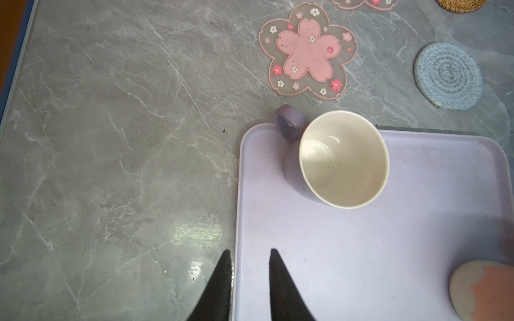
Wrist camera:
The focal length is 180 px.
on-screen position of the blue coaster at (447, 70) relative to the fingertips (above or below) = above
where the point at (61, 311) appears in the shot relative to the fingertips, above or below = below
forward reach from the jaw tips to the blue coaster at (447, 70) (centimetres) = 24
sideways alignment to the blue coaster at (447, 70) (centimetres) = right: 31
